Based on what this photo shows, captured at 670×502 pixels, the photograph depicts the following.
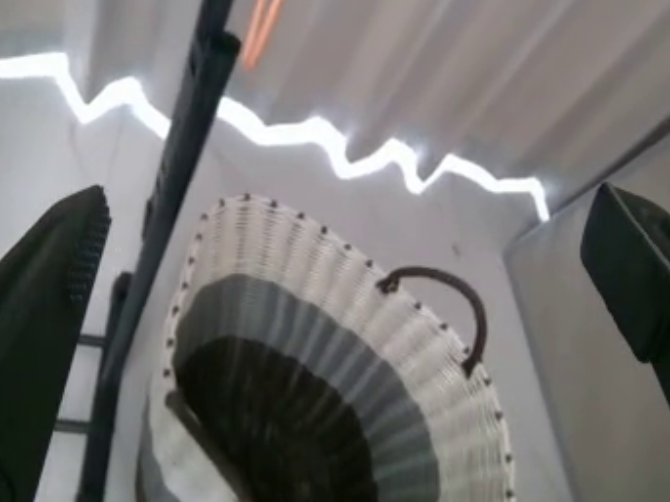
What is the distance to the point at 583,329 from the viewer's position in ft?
4.334

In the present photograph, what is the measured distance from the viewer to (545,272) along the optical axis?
1427mm

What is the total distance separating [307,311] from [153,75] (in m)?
0.653

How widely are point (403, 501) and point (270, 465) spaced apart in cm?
25.1

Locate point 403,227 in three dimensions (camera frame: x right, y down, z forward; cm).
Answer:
(15.1, -5.5, 145.1)

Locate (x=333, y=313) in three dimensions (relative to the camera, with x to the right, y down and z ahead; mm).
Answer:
(-5, 84, 868)

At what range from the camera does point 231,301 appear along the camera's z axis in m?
0.904

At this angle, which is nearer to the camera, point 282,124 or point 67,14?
point 67,14

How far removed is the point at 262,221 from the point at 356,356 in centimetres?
24.2

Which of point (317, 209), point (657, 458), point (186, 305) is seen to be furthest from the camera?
point (317, 209)

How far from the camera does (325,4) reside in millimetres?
1177

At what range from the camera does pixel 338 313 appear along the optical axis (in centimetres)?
86.0

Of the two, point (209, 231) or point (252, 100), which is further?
point (252, 100)

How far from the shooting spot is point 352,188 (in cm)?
145.6

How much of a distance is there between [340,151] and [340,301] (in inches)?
27.56

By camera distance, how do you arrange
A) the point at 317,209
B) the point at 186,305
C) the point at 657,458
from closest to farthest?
1. the point at 186,305
2. the point at 657,458
3. the point at 317,209

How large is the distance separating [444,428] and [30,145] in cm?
90.4

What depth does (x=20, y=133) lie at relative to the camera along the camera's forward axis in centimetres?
117.3

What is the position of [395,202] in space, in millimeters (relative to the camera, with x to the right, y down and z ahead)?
(137, -115, 1485)

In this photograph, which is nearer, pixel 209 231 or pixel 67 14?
pixel 209 231

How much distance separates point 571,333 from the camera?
1.342 m

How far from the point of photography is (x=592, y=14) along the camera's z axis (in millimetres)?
1187

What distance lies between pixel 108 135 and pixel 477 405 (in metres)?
0.893
